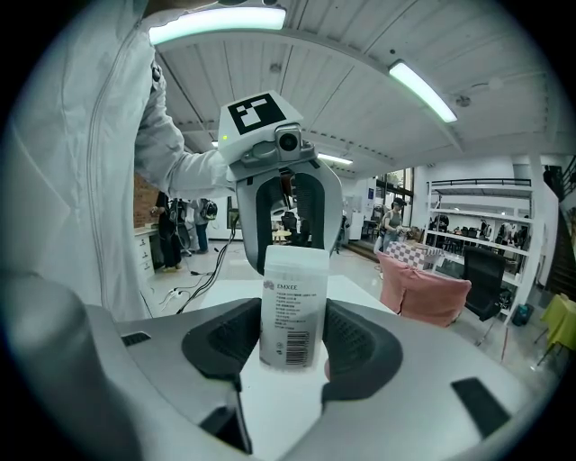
Q: How far is the spot at <366, 167> from where the picture was taken? A rough figure will do.
A: 433 cm.
Q: The spot at <389, 166> is how far from the spot at <260, 167>? A rough figure will do.
A: 507 cm.
Q: How much distance lies between the spot at <366, 167> and the spot at <275, 163>, point to point? A rough figure will do.
A: 554 cm.
